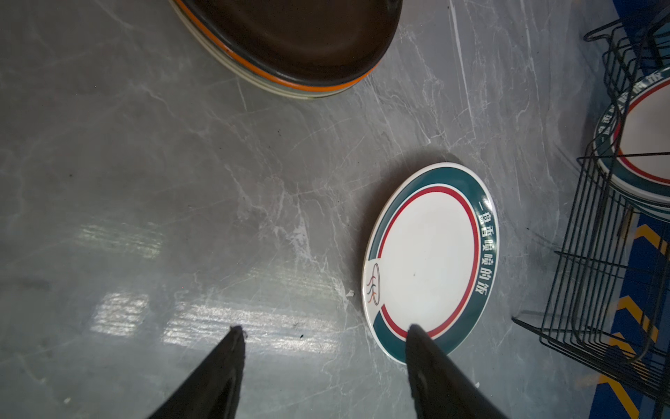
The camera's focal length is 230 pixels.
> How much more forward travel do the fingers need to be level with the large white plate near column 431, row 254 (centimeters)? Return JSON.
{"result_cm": 12.6}
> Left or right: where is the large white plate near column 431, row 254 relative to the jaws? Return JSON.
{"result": "right"}
